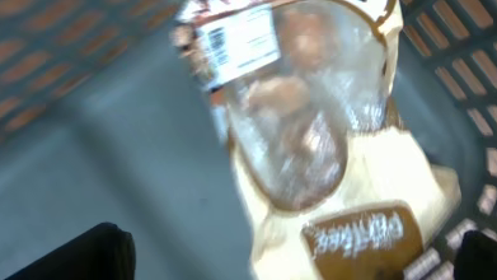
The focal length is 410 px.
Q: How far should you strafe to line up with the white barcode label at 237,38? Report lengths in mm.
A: 33 mm to the left
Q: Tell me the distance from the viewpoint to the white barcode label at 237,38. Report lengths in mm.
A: About 257 mm
